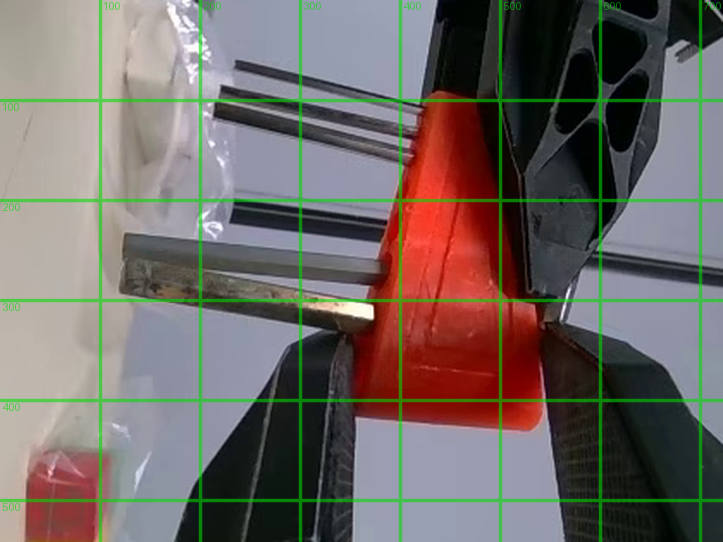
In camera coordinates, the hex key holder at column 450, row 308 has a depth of 95 millimeters.
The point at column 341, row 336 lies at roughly 92 millimeters from the camera.
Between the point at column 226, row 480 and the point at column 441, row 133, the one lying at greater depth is the point at column 441, row 133.
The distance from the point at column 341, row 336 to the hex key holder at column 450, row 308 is 16 millimeters.
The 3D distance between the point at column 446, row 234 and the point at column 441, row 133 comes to 16 millimeters.
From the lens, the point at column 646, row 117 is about 108 millimeters away.
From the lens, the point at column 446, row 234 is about 98 millimeters away.
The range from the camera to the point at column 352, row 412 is 90 millimeters.
